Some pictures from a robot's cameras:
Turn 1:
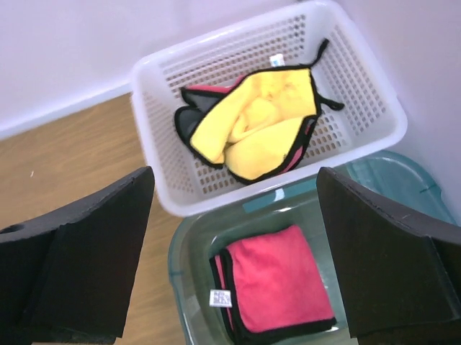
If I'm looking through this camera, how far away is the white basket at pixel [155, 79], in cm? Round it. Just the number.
49
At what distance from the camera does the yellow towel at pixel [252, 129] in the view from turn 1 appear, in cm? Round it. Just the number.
48
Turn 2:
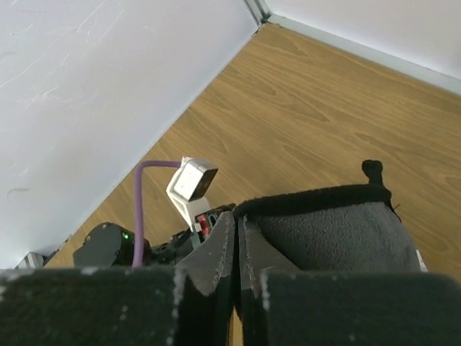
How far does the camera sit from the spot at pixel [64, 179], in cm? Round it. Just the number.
72
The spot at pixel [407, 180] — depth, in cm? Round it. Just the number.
45
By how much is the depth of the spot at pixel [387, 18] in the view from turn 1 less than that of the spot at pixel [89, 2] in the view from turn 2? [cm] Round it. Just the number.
23
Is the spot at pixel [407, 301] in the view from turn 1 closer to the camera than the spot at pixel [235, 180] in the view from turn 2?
Yes.
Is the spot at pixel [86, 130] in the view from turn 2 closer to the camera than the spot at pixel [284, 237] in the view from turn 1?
No.
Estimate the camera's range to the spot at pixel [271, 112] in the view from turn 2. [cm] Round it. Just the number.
62
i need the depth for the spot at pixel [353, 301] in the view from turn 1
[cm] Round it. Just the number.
11
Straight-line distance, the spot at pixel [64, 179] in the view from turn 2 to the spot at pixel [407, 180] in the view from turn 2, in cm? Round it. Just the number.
63
